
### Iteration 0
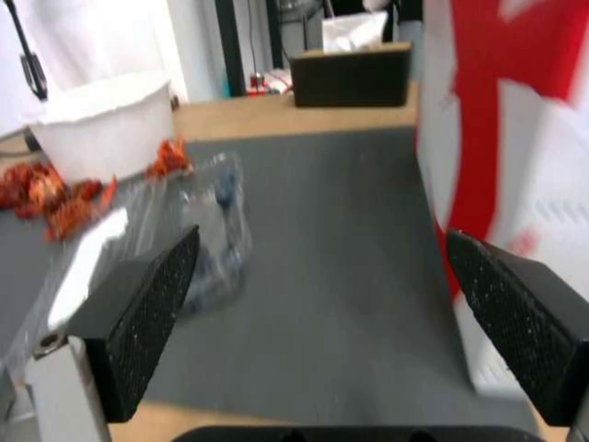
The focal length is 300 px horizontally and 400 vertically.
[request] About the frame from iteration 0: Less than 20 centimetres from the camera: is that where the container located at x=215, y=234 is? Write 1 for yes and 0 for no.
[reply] 0
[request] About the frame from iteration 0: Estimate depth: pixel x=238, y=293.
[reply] 26.5 centimetres

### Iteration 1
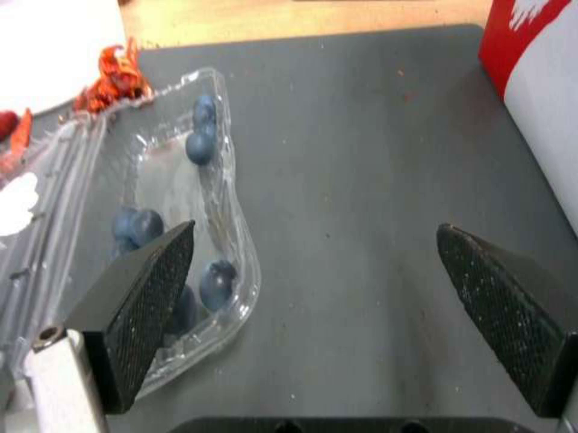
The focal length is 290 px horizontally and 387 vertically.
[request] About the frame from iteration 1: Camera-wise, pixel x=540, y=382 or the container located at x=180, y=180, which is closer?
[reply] pixel x=540, y=382
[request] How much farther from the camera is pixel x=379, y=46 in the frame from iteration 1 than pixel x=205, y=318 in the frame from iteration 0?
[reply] 7.0 centimetres
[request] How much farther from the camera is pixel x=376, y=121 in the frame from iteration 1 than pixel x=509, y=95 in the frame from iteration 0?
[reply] 11.7 centimetres
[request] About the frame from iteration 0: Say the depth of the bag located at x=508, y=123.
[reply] 12.5 centimetres
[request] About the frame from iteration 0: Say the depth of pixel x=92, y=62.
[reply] 80.9 centimetres
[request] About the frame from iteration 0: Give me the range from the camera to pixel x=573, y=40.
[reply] 9.2 centimetres
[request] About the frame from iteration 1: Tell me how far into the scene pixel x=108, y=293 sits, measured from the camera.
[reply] 7.7 centimetres
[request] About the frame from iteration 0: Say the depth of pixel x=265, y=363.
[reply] 21.1 centimetres
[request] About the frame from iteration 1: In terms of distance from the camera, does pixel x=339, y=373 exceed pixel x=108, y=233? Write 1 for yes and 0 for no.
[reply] 0
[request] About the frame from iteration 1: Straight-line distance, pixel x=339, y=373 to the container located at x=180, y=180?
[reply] 16.3 centimetres
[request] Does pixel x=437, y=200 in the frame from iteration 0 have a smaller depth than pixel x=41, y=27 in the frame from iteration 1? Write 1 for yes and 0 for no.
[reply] 1
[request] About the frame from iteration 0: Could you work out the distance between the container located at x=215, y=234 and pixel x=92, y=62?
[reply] 76.0 centimetres
